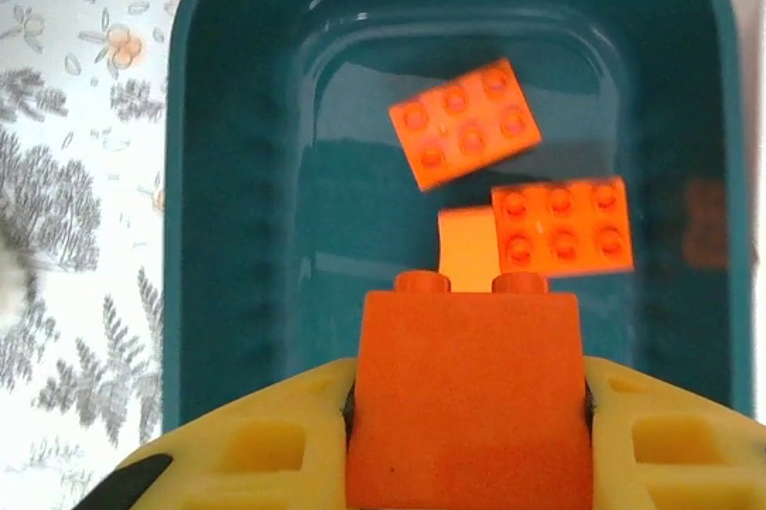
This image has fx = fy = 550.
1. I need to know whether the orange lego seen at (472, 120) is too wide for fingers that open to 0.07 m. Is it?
No.
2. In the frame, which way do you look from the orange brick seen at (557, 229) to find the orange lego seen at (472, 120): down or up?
Up.
